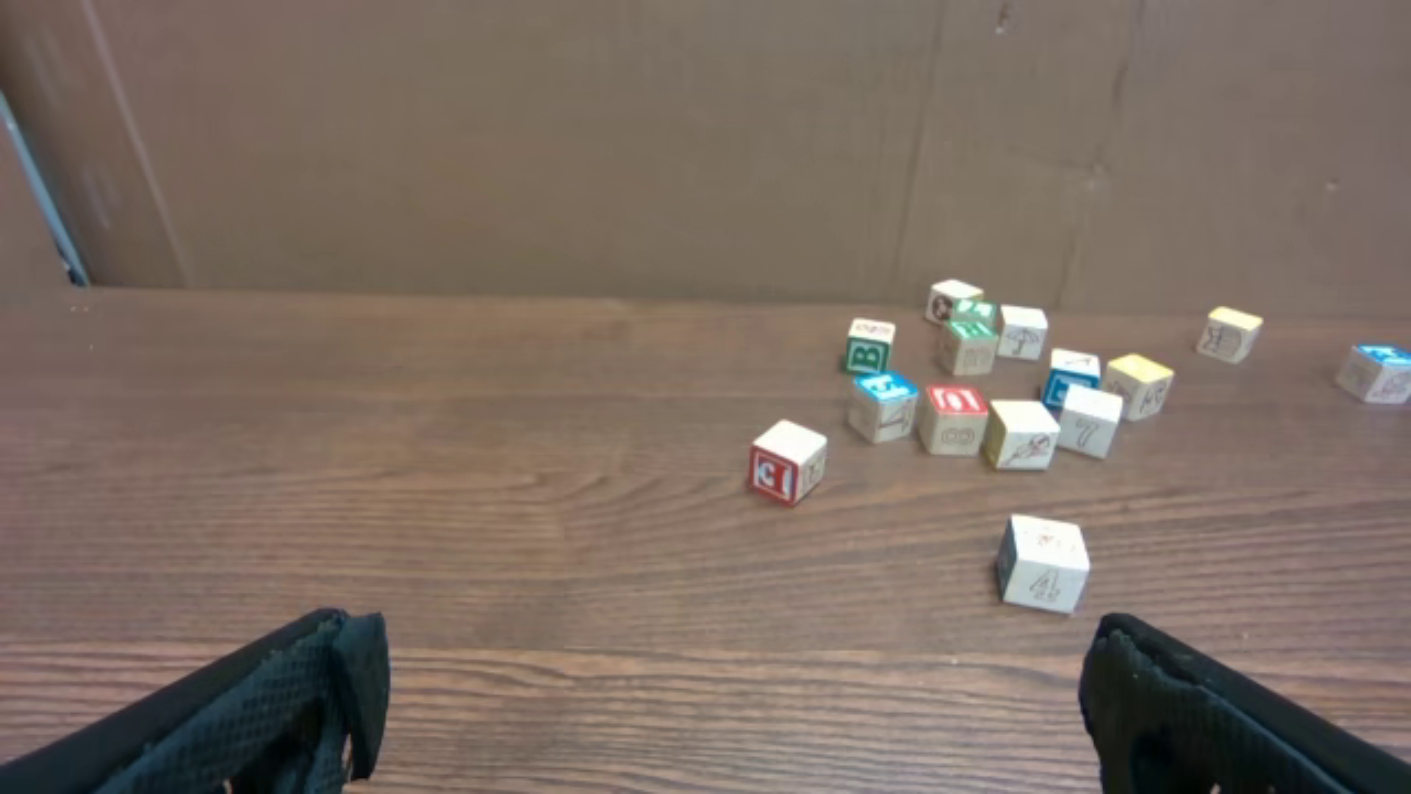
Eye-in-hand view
Q1. From this photo, how wide is the whitish cube located at (x=885, y=393), in mm?
A1. 39 millimeters

Q2. Which one is farther, camera-wise: the whitish cube located at (x=885, y=393) or the wooden cube located at (x=1041, y=563)?
A2. the whitish cube

